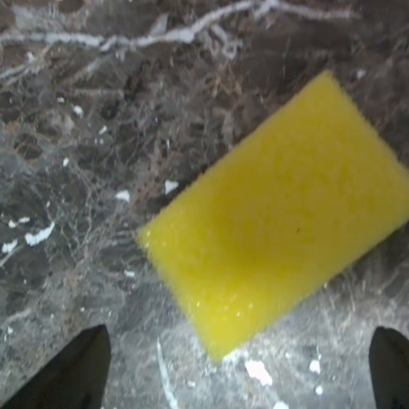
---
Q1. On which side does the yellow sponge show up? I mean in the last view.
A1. right

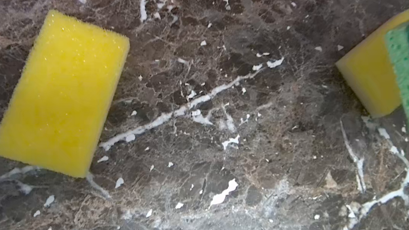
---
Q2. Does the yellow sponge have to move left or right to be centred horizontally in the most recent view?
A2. right

